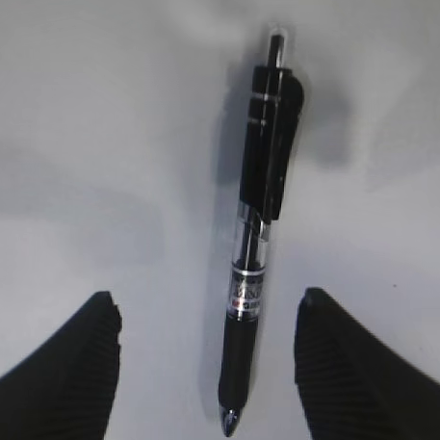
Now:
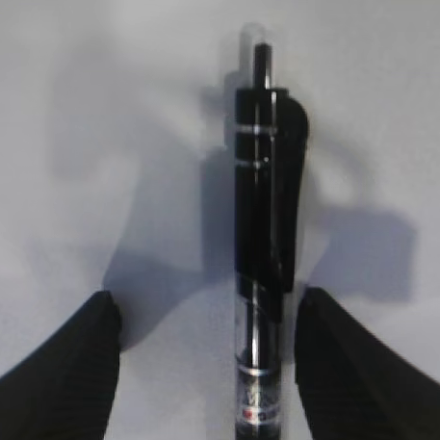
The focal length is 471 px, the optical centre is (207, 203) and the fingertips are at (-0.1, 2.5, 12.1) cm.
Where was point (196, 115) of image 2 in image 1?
[223, 81]
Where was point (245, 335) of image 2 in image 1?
[241, 247]
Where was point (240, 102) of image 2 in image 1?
[256, 76]
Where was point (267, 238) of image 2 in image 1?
[264, 176]
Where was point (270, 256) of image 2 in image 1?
[265, 189]
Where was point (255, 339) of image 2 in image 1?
[248, 249]
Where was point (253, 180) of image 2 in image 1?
[259, 133]
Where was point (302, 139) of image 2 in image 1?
[298, 107]
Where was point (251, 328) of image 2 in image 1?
[246, 242]
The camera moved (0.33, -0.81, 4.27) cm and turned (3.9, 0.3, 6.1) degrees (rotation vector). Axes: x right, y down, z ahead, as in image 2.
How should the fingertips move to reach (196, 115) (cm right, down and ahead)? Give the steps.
Same point in image 1: (223, 81)
Lens distortion: small
Without the rotation = (223, 81) rotated by (-3.9, -0.3, -6.1) degrees = (209, 114)
Shift in x = 209 - 196 = 13 px
Pixels from centre = 209 - 207 = 2 px
Depth = (focal length * move right - pixels from centre * move ahead) / shift = (471 * 0.33 - 2 * 4.27) / 13 = (155.43 - 8.54) / 13 = 146.89 / 13 = 11.3 cm
Right of the camera = (x - centre x) * depth / focal length = (196 - 207) * 11.3 / 471 = -0.3 cm
Down from the camera = (y - centre y) * depth / focal length = (115 - 203) * 11.3 / 471 = -2.1 cm
Offset = (right, down, depth) - fingertips = (-0.3, -2.1, 11.3) - (-0.1, 2.5, 12.1) = (-0.2, -4.6, -0.8) cm
Between the fingers? no
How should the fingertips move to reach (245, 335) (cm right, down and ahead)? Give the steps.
Same point in image 1: (241, 247)
Lens distortion: small
Without the rotation = (241, 247) rotated by (-3.9, -0.3, -6.1) degrees = (245, 276)
Shift in y = 276 - 335 = -59 px
Pixels from centre = 276 - 203 = 73 px
Depth = (focal length * move down - pixels from centre * move ahead) / shift = (471 * (-0.81) - 73 * 4.27) / (-59) = (-381.51 - 311.71) / (-59) = -693.22 / (-59) = 11.7 cm
Right of the camera = (x - centre x) * depth / focal length = (245 - 207) * 11.7 / 471 = 0.9 cm
Down from the camera = (y - centre y) * depth / focal length = (335 - 203) * 11.7 / 471 = 3.3 cm
Offset = (right, down, depth) - fingertips = (0.9, 3.3, 11.7) - (-0.1, 2.5, 12.1) = (1.0, 0.8, -0.4) cm
Between the fingers? yes
